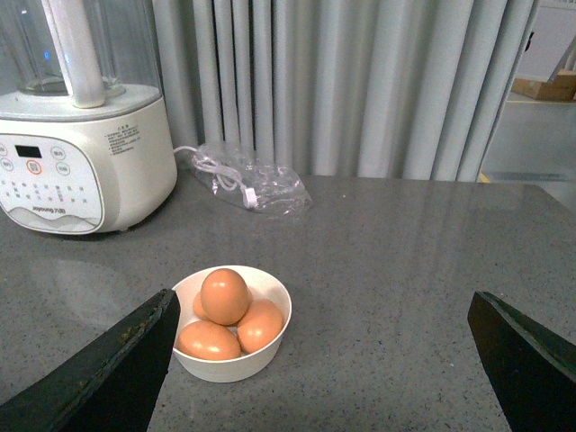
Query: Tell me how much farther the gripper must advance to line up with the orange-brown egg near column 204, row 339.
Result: 13.4 centimetres forward.
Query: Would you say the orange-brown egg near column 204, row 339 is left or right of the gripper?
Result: For the orange-brown egg near column 204, row 339, it's left.
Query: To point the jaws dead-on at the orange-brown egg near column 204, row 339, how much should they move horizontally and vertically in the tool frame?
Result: It's 7.9 centimetres left and 16.8 centimetres down in the gripper's frame.
